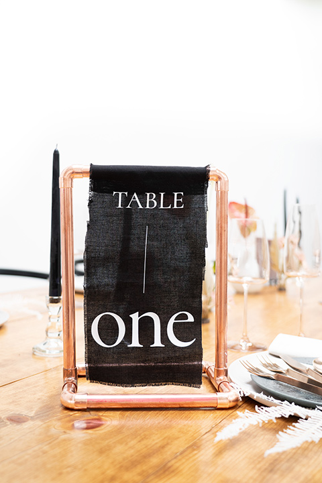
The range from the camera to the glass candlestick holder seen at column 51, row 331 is 1080 millimeters.
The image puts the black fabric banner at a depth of 870 millimeters.
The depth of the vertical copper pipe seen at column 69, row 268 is 869 millimeters.
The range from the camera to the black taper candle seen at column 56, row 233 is 1029 millimeters.
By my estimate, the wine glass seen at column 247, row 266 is 1189 millimeters from the camera.
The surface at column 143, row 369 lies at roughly 870 millimeters from the camera.
